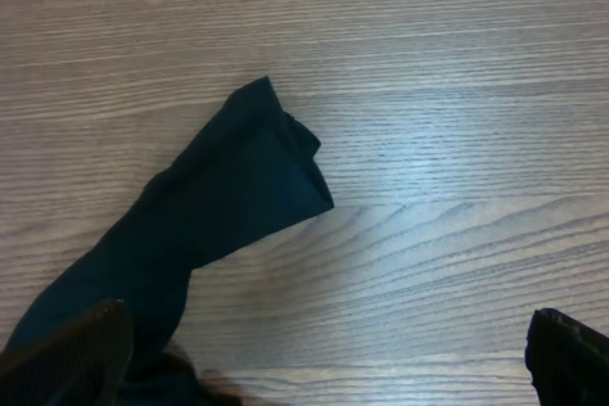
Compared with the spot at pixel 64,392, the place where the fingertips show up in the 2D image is higher.
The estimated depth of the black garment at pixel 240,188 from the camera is 279 millimeters.
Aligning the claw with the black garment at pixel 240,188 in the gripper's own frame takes 60 millimeters left and 58 millimeters down.
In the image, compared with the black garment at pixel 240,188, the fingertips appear lower.
